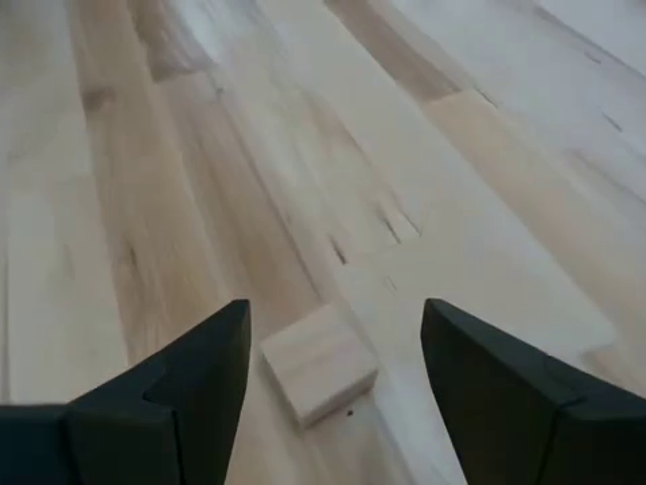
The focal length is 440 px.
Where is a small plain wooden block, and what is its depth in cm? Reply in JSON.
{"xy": [319, 363], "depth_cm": 14.8}
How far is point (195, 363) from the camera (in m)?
0.071
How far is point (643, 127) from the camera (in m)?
0.228
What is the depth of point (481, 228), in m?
0.195
